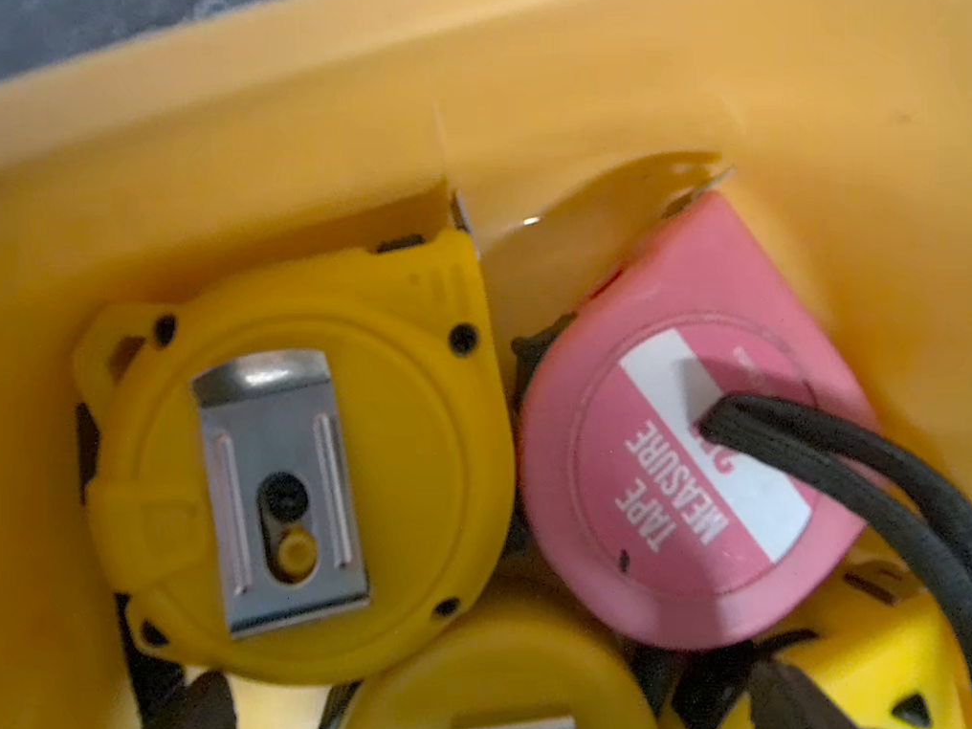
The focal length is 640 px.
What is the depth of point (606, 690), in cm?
9.7
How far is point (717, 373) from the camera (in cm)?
9.9
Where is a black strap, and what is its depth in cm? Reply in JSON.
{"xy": [761, 426], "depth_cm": 9.8}
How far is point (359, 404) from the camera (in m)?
0.088
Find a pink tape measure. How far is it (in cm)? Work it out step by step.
Position in the image: (678, 534)
Opposite edges: (581, 306), (803, 598)
Apparent size = √((803 − 581)² + (598 − 306)²) = 367 px
Real size ≈ 5.6 cm
Depth = focal length × real size / apparent size = 640 × 5.6 / 367 = 9.8 cm
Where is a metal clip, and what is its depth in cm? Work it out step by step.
Position in the image: (289, 549)
Opposite edges: (253, 354), (300, 623)
Apparent size = √((300 − 253)² + (623 − 354)²) = 273 px
Real size ≈ 3.4 cm
Depth = focal length × real size / apparent size = 640 × 3.4 / 273 = 8.0 cm
